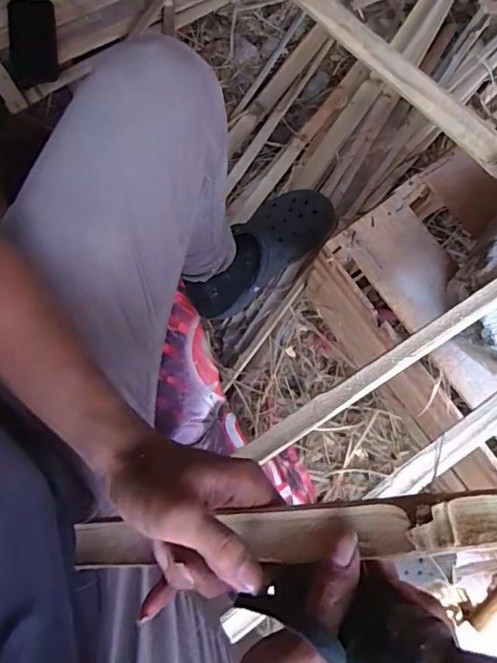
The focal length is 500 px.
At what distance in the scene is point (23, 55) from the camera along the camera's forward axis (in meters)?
0.856

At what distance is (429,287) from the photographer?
52.3cm

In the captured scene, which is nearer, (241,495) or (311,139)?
(241,495)

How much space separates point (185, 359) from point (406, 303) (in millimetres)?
260

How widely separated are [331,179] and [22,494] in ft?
2.218

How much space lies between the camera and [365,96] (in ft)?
2.732

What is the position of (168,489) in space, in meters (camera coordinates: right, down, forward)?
(-0.045, 0.085, 0.319)

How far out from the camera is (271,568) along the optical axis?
32.7 centimetres

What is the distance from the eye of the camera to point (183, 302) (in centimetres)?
62.0

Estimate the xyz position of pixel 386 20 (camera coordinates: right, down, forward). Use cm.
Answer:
(28.3, -63.5, 89.7)

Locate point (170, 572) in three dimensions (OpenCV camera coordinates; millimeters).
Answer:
(-44, 137, 341)

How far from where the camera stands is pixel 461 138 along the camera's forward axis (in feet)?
1.452

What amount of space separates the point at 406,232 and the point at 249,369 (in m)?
0.378

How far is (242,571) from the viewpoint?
0.305m

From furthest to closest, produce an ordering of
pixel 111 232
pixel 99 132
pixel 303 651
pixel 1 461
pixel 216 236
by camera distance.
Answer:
pixel 216 236 → pixel 111 232 → pixel 99 132 → pixel 1 461 → pixel 303 651

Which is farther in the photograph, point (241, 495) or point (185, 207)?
point (185, 207)

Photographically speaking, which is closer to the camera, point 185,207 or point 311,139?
point 185,207

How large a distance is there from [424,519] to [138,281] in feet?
0.985

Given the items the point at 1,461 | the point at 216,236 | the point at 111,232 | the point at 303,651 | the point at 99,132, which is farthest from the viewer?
the point at 216,236

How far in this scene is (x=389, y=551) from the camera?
11.68 inches

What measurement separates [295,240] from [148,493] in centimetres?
56.1

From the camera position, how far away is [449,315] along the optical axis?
434 millimetres

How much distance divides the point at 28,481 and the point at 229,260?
0.428 m
